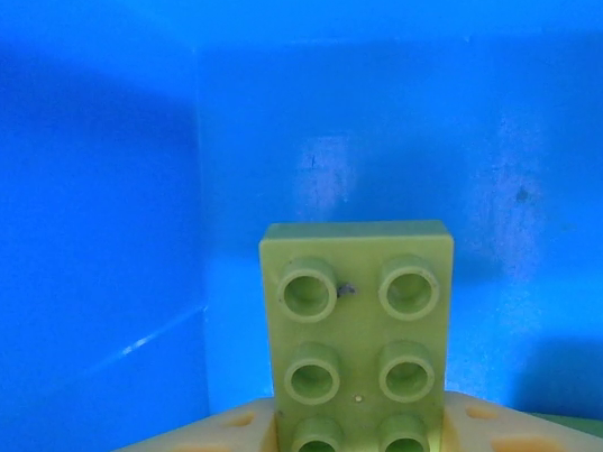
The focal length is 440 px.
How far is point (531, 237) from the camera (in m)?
0.12
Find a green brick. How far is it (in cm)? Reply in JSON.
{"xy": [358, 292], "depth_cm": 7.5}
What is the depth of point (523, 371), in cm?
12.4
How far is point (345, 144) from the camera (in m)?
0.12
